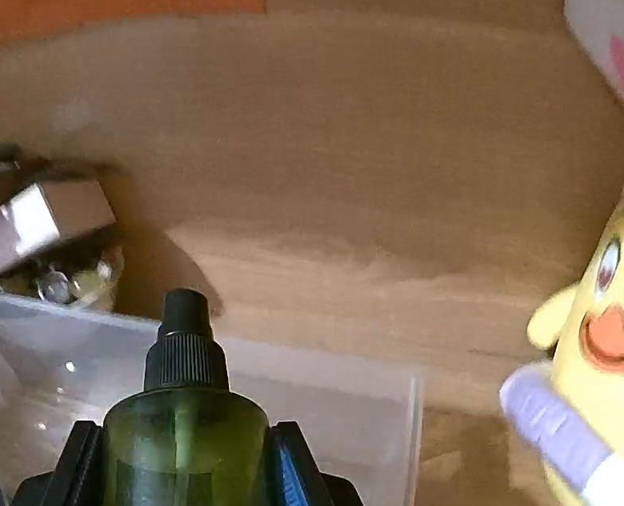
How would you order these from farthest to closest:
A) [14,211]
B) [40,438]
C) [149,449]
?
[14,211] > [40,438] > [149,449]

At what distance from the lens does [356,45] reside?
25.7cm

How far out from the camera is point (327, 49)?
0.260 metres

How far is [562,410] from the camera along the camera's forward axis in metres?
0.189

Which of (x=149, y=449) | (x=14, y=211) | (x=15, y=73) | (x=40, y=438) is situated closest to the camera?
(x=149, y=449)

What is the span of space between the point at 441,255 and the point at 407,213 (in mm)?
35

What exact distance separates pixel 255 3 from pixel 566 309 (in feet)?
0.831

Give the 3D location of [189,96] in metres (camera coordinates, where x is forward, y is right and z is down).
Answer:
(0.285, -0.070, -0.097)

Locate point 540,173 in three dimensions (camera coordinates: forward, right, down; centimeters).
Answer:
(27.0, 13.8, -4.9)

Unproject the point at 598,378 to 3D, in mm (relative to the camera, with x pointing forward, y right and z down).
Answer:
(190, 132, 49)

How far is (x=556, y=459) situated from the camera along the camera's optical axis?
0.178 metres

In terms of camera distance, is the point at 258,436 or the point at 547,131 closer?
the point at 258,436

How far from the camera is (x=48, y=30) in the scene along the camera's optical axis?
271 millimetres

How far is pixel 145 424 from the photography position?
0.311ft

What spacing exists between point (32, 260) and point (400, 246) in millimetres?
235

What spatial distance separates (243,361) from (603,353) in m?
0.170

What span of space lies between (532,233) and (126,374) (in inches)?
9.99

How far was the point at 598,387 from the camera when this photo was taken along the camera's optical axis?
7.39 inches

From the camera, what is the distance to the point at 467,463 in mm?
252

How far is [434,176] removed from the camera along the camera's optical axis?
285mm

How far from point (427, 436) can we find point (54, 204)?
26.0cm

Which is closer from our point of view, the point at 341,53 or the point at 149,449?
the point at 149,449

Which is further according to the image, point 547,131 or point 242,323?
point 242,323
